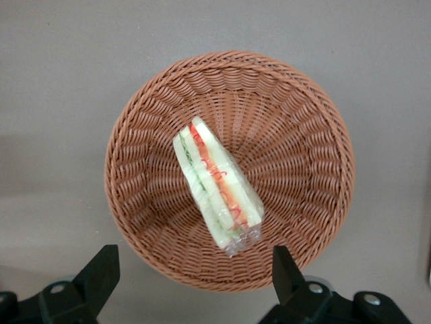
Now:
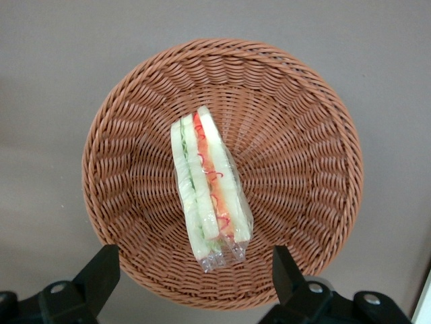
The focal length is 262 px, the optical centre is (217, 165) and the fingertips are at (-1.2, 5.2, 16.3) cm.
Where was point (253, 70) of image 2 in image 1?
[231, 75]
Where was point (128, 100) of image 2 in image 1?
[131, 128]
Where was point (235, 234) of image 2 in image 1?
[248, 220]
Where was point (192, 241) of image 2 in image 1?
[214, 234]
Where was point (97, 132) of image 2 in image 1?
[112, 162]
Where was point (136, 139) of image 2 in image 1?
[145, 159]
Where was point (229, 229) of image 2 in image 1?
[242, 217]
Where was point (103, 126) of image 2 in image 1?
[115, 155]
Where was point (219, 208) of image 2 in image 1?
[229, 202]
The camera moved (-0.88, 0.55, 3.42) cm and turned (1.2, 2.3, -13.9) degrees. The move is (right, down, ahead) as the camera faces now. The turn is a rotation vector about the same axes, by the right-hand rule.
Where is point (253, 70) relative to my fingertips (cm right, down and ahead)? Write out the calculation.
Match in image 1: (231, 75)
Lens distortion: small
Without the rotation = (231, 75) rotated by (-1.2, -2.3, 13.9) degrees = (241, 86)
Parallax in y = 86 - 70 = 16 px
Pixels from centre = 86 - 165 = -79 px
Depth = (focal length × move down - pixels from centre × move ahead) / parallax = (262 × 0.55 - (-79) × 3.42) / 16 = (144.1 - (-270.18)) / 16 = 414.28 / 16 = 25.9 cm
Right of the camera = (x - centre x) × depth / focal length = (253 - 217) × 25.9 / 262 = 3.6 cm
Down from the camera = (y - centre y) × depth / focal length = (70 - 165) × 25.9 / 262 = -9.4 cm
From the fingertips = (right, down, depth) - fingertips = (3.6, -9.4, 25.9) - (-1.2, 5.2, 16.3) = (4.8, -14.6, 9.6) cm
Between the fingers? no
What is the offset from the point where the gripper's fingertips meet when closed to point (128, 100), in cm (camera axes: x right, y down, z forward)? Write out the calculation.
Match in image 1: (131, 128)
Lens distortion: small
Without the rotation = (131, 128) rotated by (-1.2, -2.3, 13.9) degrees = (131, 112)
Parallax in y = 112 - 100 = 12 px
Pixels from centre = 112 - 165 = -53 px
Depth = (focal length × move down - pixels from centre × move ahead) / parallax = (262 × 0.55 - (-53) × 3.42) / 12 = (144.1 - (-181.26)) / 12 = 325.36 / 12 = 27.1 cm
Right of the camera = (x - centre x) × depth / focal length = (128 - 217) × 27.1 / 262 = -9.2 cm
Down from the camera = (y - centre y) × depth / focal length = (100 - 165) × 27.1 / 262 = -6.7 cm
From the fingertips = (right, down, depth) - fingertips = (-9.2, -6.7, 27.1) - (-1.2, 5.2, 16.3) = (-8.0, -11.9, 10.8) cm
Between the fingers? no
